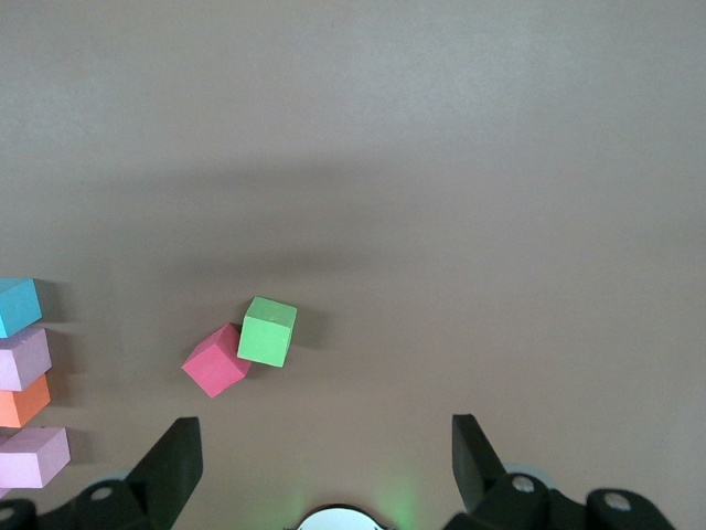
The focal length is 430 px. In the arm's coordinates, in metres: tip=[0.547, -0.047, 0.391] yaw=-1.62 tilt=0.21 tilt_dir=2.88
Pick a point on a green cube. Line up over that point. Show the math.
Green cube: at (268, 325)
Going straight down, the gripper lands at: (357, 215)
Offset right in the picture ~ -0.108 m
Offset up in the picture ~ -0.124 m
Picture right, in the arm's axes = (cos(yaw), sin(yaw)) = (cos(-1.62), sin(-1.62)) = (-0.049, -0.999)
Picture up, in the arm's axes = (-sin(yaw), cos(yaw)) = (0.999, -0.049)
Move = offset right * picture right + offset up * picture up = -0.108 * (-0.049, -0.999) + (-0.124) * (0.999, -0.049) = (-0.119, 0.114) m
Target = tip + move = (0.547, -0.047) + (-0.119, 0.114) = (0.428, 0.067) m
Length of the move = sqrt((-0.119)**2 + 0.114**2) = 0.165 m
Lined up before moving (within 0.02 m)? 0.165 >= 0.02, so no
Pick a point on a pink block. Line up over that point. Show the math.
Pink block: at (214, 364)
Going straight down, the gripper lands at: (357, 215)
Offset right in the picture ~ -0.182 m
Offset up in the picture ~ -0.181 m
Picture right, in the arm's axes = (cos(yaw), sin(yaw)) = (cos(-1.62), sin(-1.62)) = (-0.049, -0.999)
Picture up, in the arm's axes = (-sin(yaw), cos(yaw)) = (0.999, -0.049)
Move = offset right * picture right + offset up * picture up = -0.182 * (-0.049, -0.999) + (-0.181) * (0.999, -0.049) = (-0.172, 0.191) m
Target = tip + move = (0.547, -0.047) + (-0.172, 0.191) = (0.375, 0.144) m
Length of the move = sqrt((-0.172)**2 + 0.191**2) = 0.257 m
Lined up before moving (within 0.02 m)? 0.257 >= 0.02, so no
